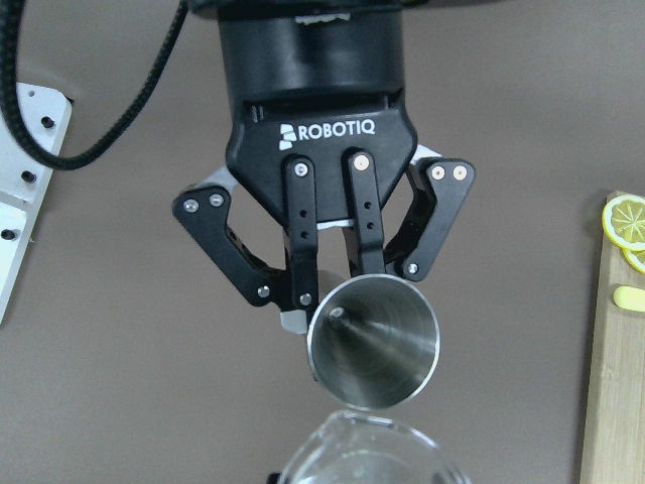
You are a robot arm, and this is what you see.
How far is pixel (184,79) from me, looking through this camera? 51 centimetres
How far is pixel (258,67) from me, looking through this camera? 16 centimetres
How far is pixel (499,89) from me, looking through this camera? 52 centimetres
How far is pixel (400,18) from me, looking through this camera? 17 centimetres
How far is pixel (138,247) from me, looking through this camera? 47 centimetres
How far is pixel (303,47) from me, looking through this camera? 15 centimetres
